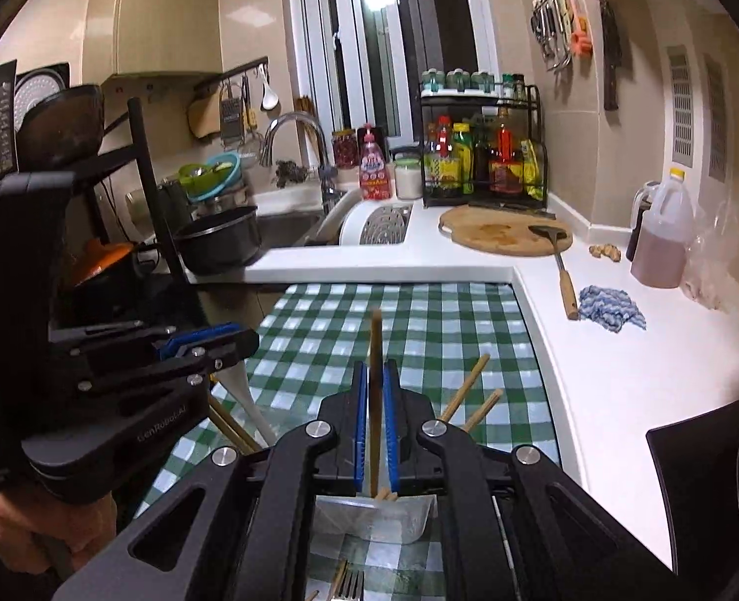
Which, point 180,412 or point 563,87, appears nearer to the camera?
point 180,412

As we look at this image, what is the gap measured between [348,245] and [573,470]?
0.66 metres

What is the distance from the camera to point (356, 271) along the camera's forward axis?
626 millimetres

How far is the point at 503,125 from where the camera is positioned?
746mm

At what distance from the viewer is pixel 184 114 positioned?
958 mm

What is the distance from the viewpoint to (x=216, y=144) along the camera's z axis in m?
1.08

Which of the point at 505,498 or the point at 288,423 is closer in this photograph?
the point at 505,498

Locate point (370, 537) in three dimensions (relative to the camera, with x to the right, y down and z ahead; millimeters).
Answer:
(0, 230, 229)

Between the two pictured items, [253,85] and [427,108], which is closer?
[427,108]

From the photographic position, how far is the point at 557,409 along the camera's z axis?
0.941 ft

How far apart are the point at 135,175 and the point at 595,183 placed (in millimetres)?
1423

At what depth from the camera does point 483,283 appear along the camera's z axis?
0.58 metres

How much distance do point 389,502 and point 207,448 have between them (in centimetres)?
29.9

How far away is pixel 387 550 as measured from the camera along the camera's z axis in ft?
0.72

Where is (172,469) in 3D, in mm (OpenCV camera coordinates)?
(-263, 226, 295)

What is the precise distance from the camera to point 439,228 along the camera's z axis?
2.419 feet

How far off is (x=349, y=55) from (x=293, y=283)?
95.1 centimetres

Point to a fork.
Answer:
[349, 591]
